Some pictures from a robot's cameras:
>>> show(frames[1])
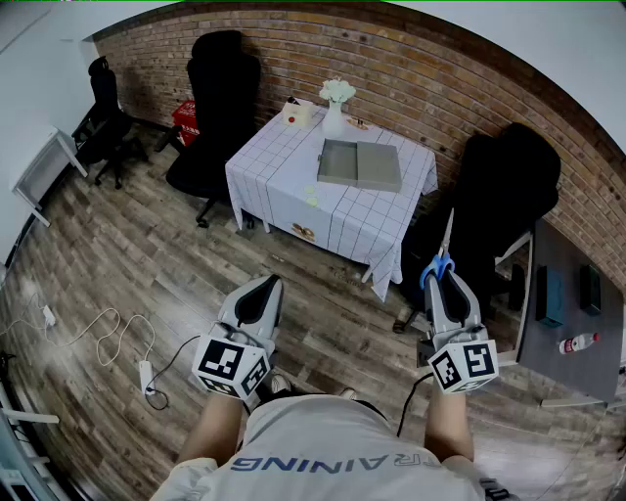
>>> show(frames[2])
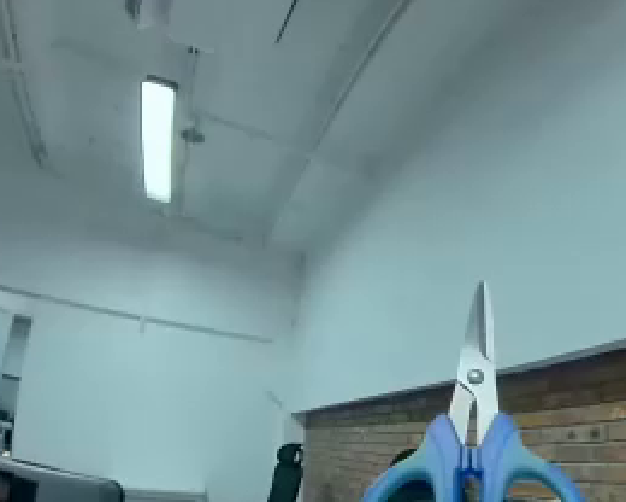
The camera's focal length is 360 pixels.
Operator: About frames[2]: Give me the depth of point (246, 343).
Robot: Looks like 3.75 metres.
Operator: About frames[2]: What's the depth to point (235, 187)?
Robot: The camera is 3.57 metres from point (235, 187).
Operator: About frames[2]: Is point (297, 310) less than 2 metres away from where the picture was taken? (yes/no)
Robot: no
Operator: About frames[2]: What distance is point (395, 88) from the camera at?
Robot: It's roughly 2.20 metres from the lens.
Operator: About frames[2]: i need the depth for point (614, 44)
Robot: I'd say 0.89 metres.
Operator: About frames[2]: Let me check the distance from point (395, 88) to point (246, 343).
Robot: I get 2.72 metres.
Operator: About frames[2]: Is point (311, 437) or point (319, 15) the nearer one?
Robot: Point (319, 15) is the nearer one.
